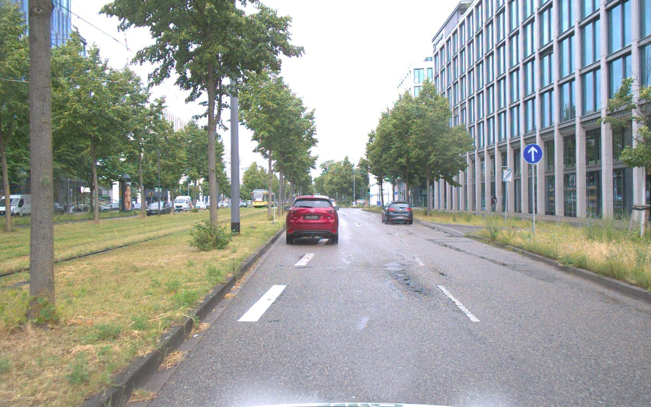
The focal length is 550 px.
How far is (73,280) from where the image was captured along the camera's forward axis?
9.18 metres

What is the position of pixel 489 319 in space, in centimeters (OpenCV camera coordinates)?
(206, 147, 710)

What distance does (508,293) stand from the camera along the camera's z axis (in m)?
9.04

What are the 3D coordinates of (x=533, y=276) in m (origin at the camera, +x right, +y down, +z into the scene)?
(4.10, 1.47, 11.08)

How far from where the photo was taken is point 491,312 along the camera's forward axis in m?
7.44

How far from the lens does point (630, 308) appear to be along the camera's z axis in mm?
7935

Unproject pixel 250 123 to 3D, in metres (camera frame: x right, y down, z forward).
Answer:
(-4.74, -4.31, 32.38)

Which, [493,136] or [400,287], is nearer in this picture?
[400,287]

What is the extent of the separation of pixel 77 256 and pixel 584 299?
40.1 ft

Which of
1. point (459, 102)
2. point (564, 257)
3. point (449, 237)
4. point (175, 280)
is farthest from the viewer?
point (459, 102)

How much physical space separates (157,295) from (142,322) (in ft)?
6.60

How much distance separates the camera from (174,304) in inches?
269

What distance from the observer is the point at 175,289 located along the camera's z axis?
7.99 m

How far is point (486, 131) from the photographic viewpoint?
64.4m

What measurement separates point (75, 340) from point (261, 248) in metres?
10.0

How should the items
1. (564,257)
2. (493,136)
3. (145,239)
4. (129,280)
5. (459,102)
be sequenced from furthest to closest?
(459,102)
(493,136)
(145,239)
(564,257)
(129,280)

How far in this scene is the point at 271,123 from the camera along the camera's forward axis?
34.2m

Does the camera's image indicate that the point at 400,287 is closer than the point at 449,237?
Yes

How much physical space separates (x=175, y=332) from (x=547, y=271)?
873cm

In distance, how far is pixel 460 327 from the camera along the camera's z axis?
21.5ft

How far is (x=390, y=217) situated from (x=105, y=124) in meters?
18.3

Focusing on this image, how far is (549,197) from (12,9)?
52657mm

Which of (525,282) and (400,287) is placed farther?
(525,282)
